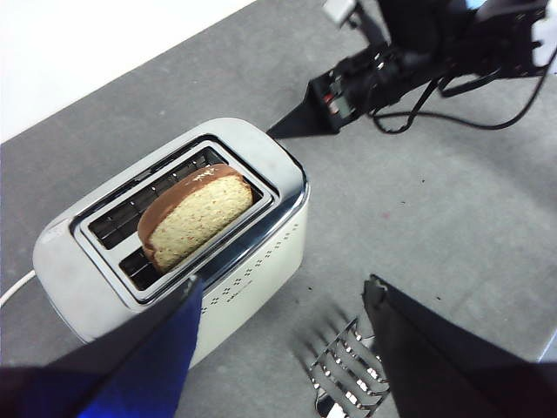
The along-axis distance from the fingertips to the toaster at x=97, y=278 works out to 181 mm.
To be in line with the bread at x=205, y=200, the fingertips should slide 68 mm to the left.
The approach-axis offset between the TCP and the bread at x=205, y=200 is 204 mm.
